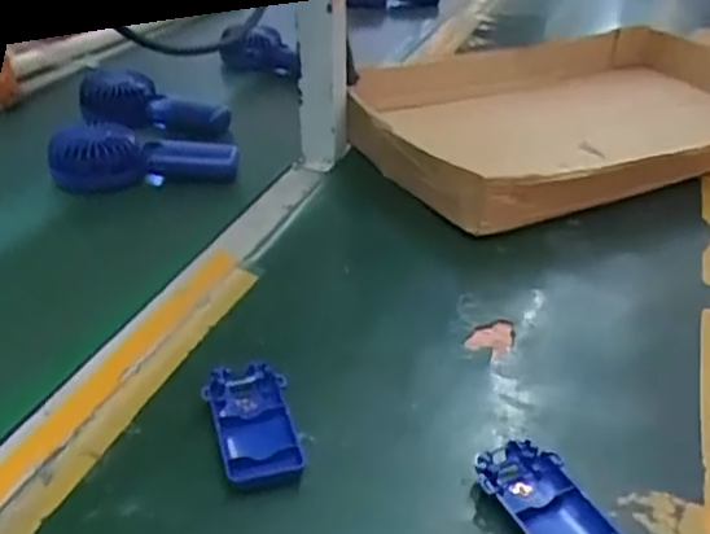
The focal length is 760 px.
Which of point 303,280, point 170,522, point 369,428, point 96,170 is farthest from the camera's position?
point 96,170

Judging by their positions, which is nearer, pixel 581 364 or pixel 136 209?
pixel 581 364

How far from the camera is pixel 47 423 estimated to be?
1.499 feet

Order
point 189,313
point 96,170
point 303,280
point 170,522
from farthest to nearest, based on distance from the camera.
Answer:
point 96,170 > point 303,280 > point 189,313 > point 170,522

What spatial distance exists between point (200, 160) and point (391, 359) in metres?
0.353

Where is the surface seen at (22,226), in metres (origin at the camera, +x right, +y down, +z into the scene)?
(-0.344, -0.042, 0.783)

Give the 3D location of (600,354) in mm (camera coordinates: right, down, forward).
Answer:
(175, 62, 540)

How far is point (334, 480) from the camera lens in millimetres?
443

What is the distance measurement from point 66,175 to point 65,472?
0.421 m

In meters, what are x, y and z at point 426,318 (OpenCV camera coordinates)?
(0.056, 0.040, 0.587)

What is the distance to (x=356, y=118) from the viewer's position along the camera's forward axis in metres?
0.835

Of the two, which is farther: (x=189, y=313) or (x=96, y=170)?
(x=96, y=170)

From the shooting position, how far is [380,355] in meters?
0.549

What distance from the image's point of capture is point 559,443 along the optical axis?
1.554 feet

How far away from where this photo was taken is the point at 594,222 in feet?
2.623

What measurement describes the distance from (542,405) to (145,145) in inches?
20.36

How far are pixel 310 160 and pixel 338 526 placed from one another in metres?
0.522

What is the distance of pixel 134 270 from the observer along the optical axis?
854mm

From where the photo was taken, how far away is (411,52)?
1.665 meters

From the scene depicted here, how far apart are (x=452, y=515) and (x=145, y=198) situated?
20.72 inches

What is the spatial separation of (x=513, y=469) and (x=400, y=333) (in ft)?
0.503

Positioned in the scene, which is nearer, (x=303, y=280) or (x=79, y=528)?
(x=79, y=528)

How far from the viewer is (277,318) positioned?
587 mm
